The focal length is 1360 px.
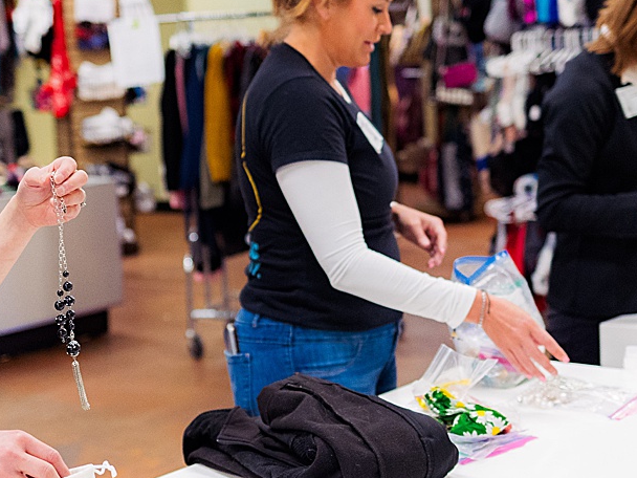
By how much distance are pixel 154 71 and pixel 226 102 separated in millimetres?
1094

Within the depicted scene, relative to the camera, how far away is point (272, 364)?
258 centimetres

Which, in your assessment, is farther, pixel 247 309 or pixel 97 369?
pixel 97 369

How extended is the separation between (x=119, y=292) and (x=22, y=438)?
5.77 meters

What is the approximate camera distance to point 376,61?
9283mm

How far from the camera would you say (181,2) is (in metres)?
11.9

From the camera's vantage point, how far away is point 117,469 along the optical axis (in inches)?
195

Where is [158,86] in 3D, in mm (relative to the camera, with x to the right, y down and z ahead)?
(-1317, -1256, 11179)

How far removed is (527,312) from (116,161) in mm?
8697

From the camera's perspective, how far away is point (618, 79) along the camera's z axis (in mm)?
3049

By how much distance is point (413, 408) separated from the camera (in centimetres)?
232

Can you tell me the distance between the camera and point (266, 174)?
8.23 ft

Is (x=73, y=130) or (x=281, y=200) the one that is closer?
(x=281, y=200)

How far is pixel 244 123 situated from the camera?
2.56 meters

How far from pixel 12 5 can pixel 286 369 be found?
8404mm

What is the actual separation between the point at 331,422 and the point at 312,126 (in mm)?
607

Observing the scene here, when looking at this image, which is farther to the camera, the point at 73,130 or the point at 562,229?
the point at 73,130

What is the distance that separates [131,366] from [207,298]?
80 cm

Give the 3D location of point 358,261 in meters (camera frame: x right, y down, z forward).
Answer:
(0.07, 0.04, 2.38)

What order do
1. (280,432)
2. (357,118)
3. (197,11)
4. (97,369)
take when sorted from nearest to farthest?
(280,432), (357,118), (97,369), (197,11)

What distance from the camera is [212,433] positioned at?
2.13 meters

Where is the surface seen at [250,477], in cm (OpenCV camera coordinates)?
(-10, 36, 205)

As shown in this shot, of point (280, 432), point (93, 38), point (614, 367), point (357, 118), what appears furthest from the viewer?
point (93, 38)
